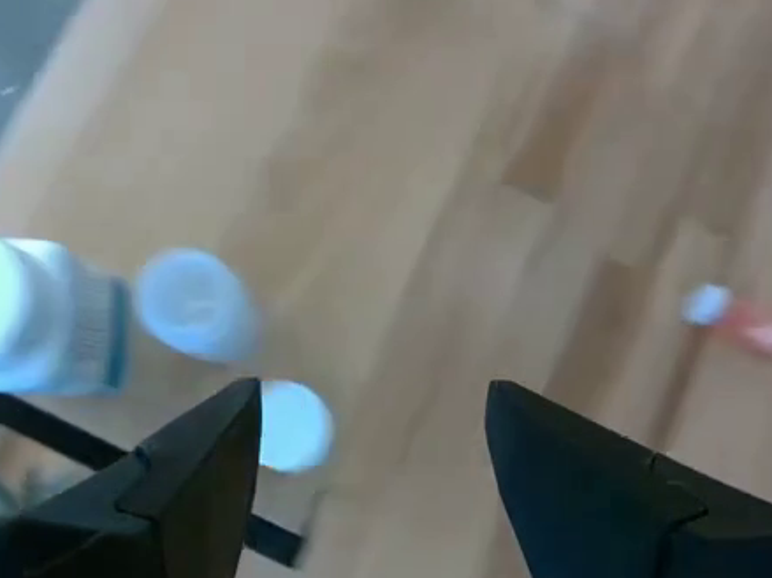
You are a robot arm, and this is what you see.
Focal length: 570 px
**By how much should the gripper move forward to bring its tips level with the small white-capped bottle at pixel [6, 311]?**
around 0.052 m

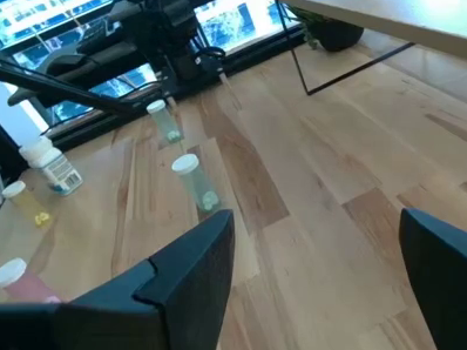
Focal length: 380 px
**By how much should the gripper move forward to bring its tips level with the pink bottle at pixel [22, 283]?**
around 0.171 m

